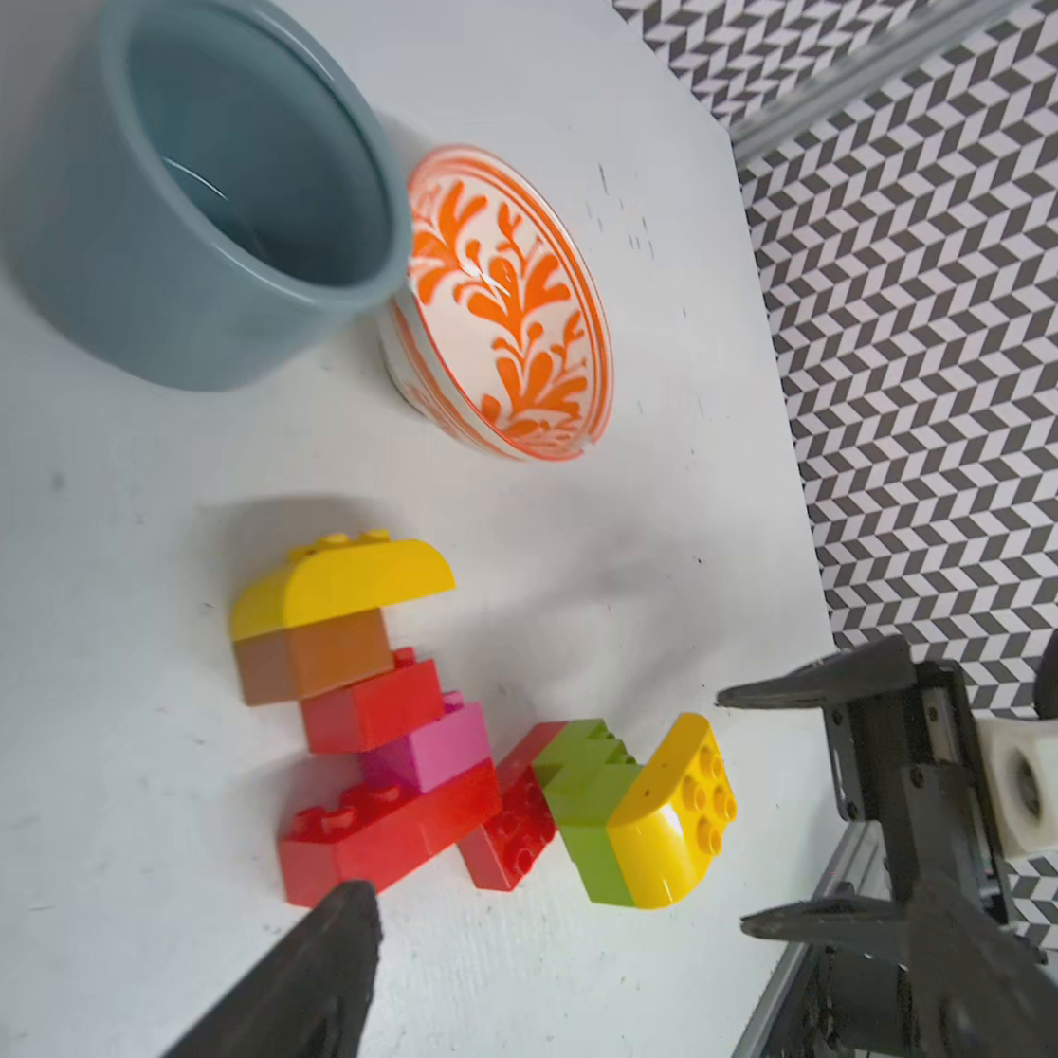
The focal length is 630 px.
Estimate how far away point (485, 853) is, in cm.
24.6
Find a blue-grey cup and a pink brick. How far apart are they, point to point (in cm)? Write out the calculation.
Blue-grey cup: at (179, 123), depth ≈ 17.3 cm
Pink brick: at (445, 747), depth ≈ 22.0 cm
Offset across the image ≈ 18.4 cm
Depth offset = 22.0 - 17.3 = 4.7 cm
Straight-line distance = √(offset across the image² + depth offset²) = √(18.4² + 4.7²) = 19.0 cm
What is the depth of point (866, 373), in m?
0.736
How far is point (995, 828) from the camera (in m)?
0.238
